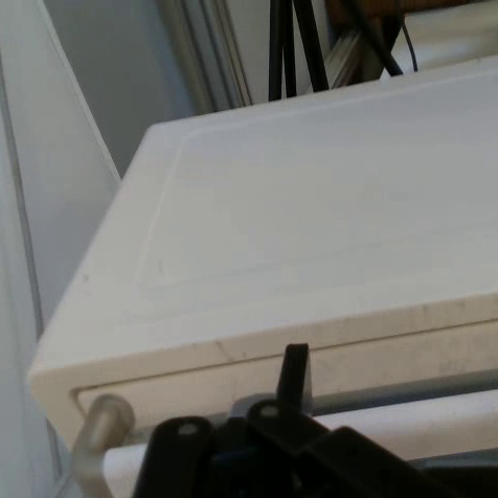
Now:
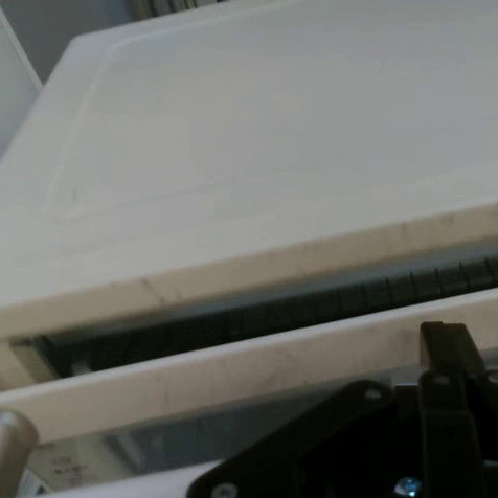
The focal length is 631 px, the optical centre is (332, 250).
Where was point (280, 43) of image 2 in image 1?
[329, 140]
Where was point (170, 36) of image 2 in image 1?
[235, 128]
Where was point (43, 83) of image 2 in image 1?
[115, 153]
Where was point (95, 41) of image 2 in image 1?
[172, 129]
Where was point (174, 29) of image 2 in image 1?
[238, 122]
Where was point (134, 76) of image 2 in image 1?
[206, 165]
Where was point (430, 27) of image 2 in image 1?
[455, 133]
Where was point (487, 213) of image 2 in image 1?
[491, 300]
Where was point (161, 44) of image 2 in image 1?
[228, 136]
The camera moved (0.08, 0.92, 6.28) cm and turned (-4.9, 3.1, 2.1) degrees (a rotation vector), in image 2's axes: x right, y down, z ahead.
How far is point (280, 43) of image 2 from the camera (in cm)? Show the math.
In image 1: (329, 140)
Lens distortion: small
Without the rotation = (329, 140) rotated by (4.9, -3.1, -2.1) degrees = (289, 84)
Shift in y = 84 − 43 = 41 px
Pixels from centre = 84 − 250 = -166 px
Depth = (focal length × move down − pixels from centre × move ahead) ÷ shift = (631 × 0.92 − (-166) × 6.28) ÷ 41 = (580.52 − (-1042.48)) ÷ 41 = 1623 ÷ 41 = 39.6 cm
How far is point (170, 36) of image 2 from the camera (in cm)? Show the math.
In image 1: (235, 128)
Lens distortion: small
Without the rotation = (235, 128) rotated by (4.9, -3.1, -2.1) degrees = (192, 74)
Shift in y = 74 − 36 = 38 px
Pixels from centre = 74 − 250 = -176 px
Depth = (focal length × move down − pixels from centre × move ahead) ÷ shift = (631 × 0.92 − (-176) × 6.28) ÷ 38 = (580.52 − (-1105.28)) ÷ 38 = 1685.8 ÷ 38 = 44.4 cm
